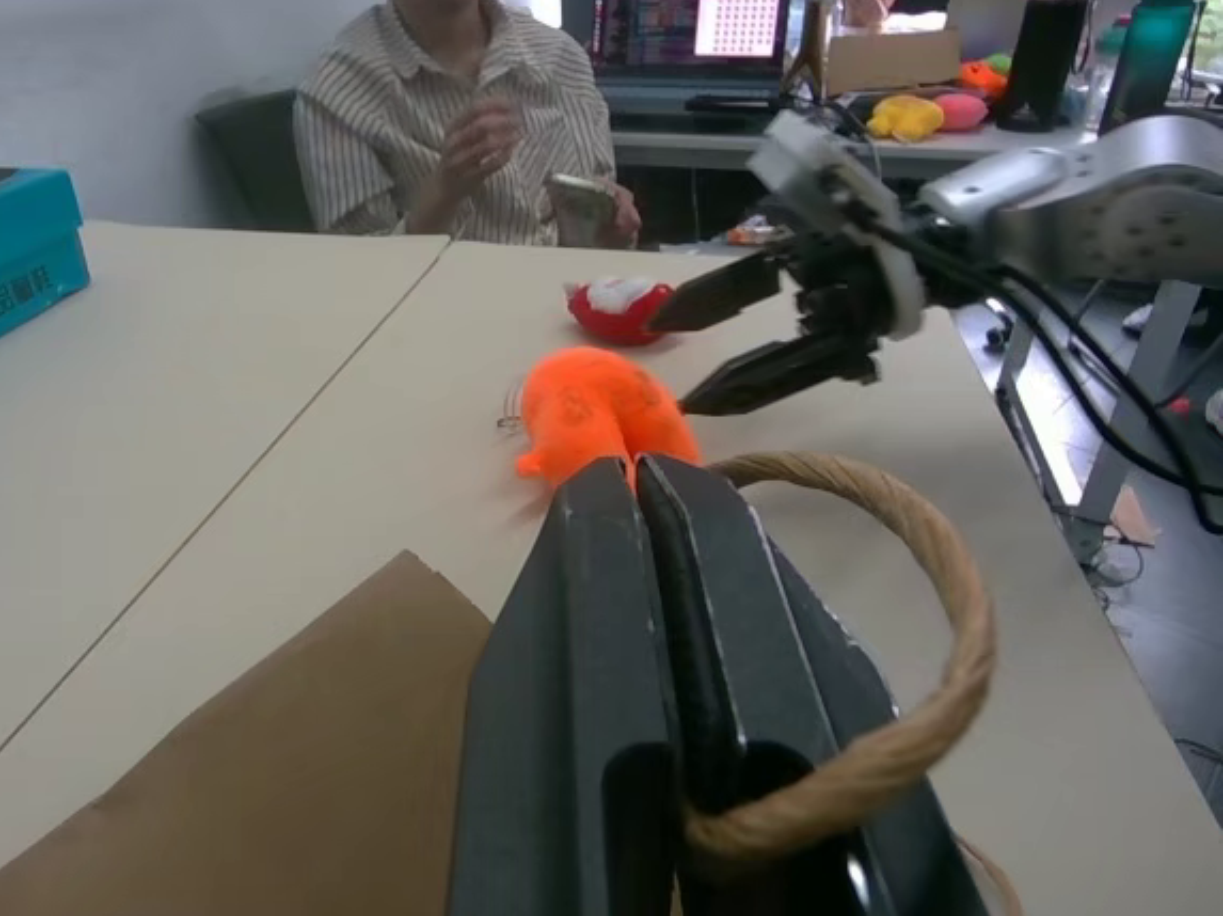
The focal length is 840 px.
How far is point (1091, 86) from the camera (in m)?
1.203
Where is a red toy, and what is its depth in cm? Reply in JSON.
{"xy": [613, 308], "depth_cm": 57.0}
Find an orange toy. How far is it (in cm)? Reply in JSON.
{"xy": [590, 404], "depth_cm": 41.8}
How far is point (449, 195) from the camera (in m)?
1.033
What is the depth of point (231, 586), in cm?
39.0
